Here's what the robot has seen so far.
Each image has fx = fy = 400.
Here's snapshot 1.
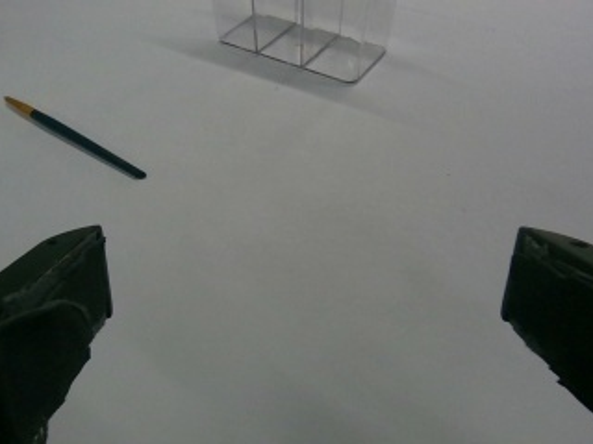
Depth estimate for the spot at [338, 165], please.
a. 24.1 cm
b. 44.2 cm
a
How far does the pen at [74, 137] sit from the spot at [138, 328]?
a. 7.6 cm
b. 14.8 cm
b
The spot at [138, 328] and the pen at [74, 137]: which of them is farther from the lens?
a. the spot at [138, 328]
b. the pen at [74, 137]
b
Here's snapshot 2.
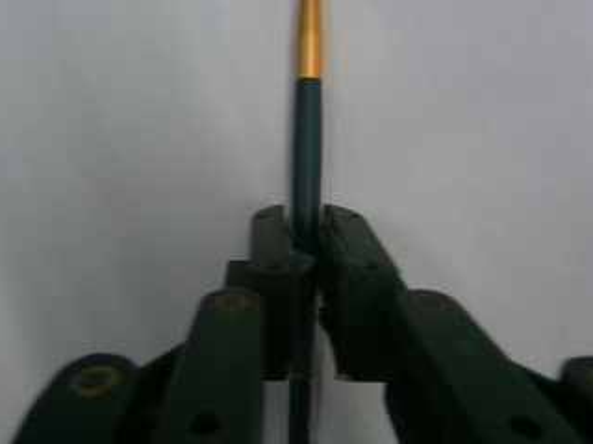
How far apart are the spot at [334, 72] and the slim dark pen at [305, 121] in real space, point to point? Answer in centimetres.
1.9 cm
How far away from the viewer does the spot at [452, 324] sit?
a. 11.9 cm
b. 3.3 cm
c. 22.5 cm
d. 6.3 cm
d
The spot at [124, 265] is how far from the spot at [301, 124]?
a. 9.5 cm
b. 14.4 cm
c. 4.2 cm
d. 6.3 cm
d
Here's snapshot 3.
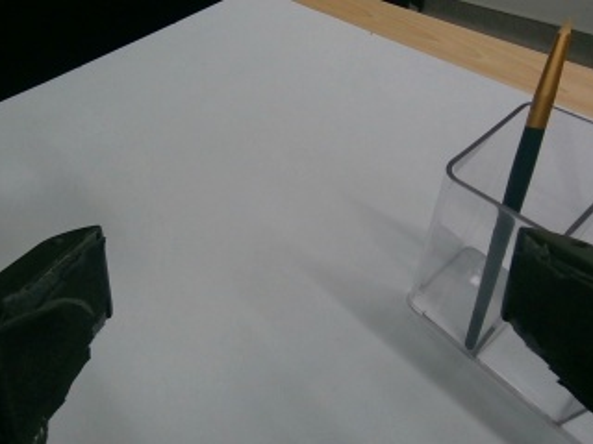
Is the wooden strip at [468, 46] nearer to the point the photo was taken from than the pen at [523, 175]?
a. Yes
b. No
b
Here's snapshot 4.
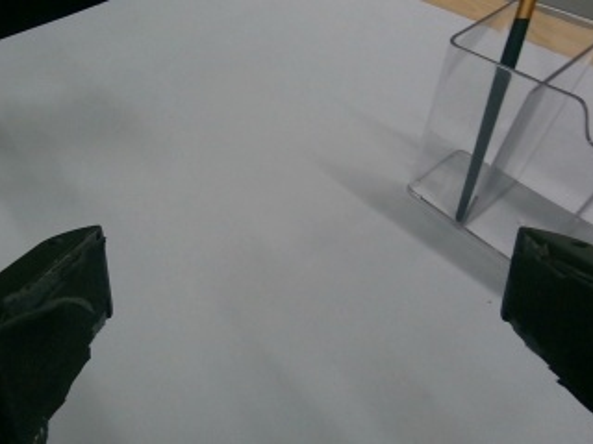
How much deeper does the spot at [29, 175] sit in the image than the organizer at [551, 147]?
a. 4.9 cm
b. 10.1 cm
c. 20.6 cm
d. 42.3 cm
b
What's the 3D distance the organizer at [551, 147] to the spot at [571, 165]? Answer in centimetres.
1.1 cm
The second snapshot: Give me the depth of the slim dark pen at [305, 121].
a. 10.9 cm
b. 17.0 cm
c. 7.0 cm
a
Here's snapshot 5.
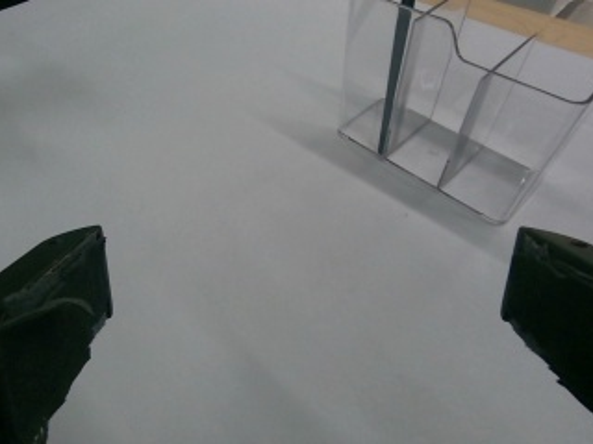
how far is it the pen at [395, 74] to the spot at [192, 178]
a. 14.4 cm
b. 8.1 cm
a
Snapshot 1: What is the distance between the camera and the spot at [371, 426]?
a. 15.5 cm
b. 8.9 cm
a
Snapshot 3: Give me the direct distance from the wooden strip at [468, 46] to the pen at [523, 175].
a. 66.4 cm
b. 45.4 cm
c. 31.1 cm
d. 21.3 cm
c
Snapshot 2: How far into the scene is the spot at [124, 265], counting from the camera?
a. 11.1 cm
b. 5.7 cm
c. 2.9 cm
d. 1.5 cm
a
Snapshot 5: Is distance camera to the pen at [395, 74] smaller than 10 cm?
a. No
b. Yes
a
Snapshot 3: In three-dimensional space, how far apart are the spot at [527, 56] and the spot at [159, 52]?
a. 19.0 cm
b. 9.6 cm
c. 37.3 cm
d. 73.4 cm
c
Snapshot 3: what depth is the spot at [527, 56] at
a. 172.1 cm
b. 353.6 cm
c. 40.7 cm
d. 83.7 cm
c
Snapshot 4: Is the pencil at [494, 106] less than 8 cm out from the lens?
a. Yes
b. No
b
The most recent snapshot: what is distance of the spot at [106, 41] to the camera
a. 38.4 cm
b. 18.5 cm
a
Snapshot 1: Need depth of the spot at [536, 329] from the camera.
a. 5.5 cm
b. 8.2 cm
b
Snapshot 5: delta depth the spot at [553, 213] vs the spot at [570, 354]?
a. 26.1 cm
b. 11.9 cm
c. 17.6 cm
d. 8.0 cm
c
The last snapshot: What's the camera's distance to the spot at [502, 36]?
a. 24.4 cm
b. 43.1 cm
a
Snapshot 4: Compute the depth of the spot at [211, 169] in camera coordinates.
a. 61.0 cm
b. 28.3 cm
b
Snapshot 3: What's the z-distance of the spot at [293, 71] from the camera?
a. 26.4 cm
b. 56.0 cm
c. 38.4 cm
c
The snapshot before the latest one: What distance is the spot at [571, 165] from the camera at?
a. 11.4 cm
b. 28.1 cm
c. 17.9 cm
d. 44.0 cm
c
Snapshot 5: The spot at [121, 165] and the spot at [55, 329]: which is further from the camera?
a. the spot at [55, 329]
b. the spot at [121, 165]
b
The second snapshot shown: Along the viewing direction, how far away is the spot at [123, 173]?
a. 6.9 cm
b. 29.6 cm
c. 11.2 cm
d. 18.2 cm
c
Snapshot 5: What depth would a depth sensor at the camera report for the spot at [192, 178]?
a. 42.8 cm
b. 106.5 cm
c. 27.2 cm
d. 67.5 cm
c
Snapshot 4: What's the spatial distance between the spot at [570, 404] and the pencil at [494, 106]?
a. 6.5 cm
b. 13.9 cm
b
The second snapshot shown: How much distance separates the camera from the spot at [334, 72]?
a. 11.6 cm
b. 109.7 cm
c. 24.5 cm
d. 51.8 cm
a
